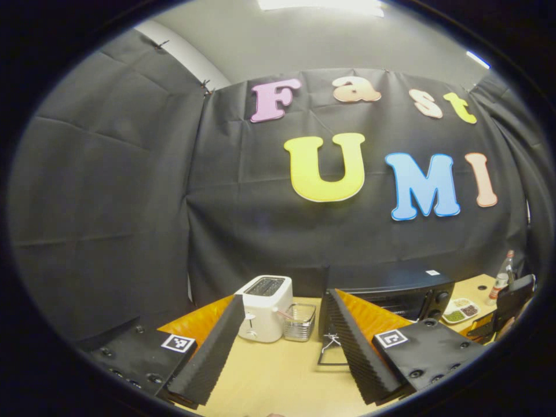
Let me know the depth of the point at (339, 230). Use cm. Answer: 69.8 cm
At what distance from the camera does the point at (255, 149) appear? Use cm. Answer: 85.4 cm
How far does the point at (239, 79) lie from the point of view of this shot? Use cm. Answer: 185.6 cm
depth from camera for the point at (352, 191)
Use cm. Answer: 68.5 cm
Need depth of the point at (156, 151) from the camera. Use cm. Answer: 68.0 cm
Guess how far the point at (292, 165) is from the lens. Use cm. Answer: 77.9 cm
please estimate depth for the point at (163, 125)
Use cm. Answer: 71.3 cm
